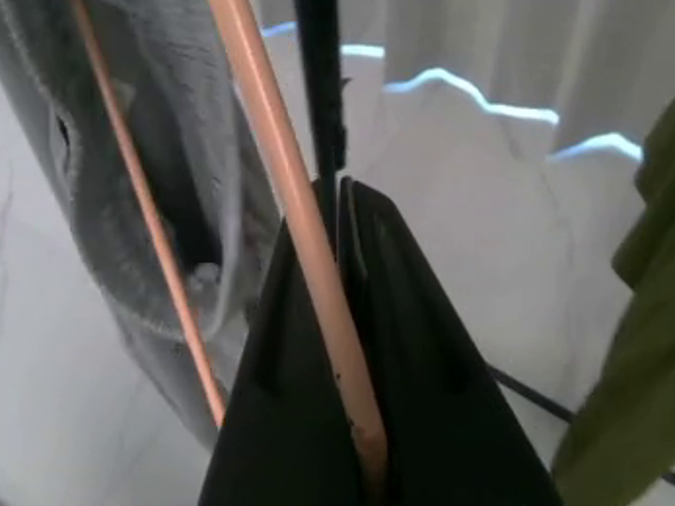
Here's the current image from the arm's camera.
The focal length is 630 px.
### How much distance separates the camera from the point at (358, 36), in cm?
About 153.0cm

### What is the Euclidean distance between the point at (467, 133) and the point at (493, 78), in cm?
About 12.9cm

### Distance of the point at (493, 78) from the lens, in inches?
About 54.6in

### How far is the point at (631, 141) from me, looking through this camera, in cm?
About 133.1cm

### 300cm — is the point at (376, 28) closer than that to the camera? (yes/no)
Yes

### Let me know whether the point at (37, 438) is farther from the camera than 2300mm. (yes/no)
No

